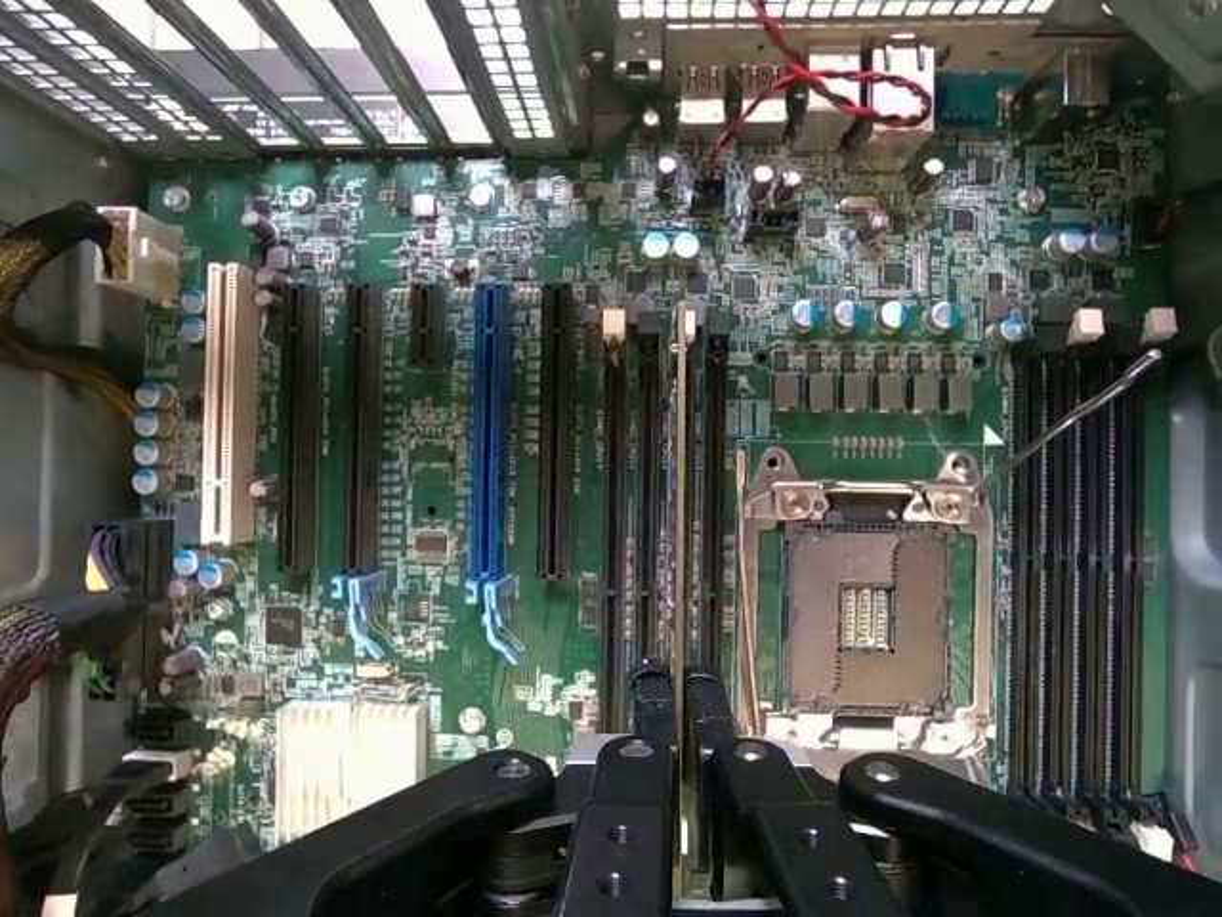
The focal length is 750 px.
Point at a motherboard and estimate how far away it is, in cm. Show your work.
Position in the image: (506, 430)
Endpoints: (148, 509), (1160, 440)
Span in pixels = sqrt((1160 - 148)^2 + (509 - 440)^2) = 1014 px
Physical span ≈ 31.6 cm
Depth = focal length * physical span / span in pixels = 750 * 31.6 / 1014 = 23.4 cm
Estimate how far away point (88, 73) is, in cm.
19.1
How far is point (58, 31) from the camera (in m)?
0.173
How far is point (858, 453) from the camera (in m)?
0.230
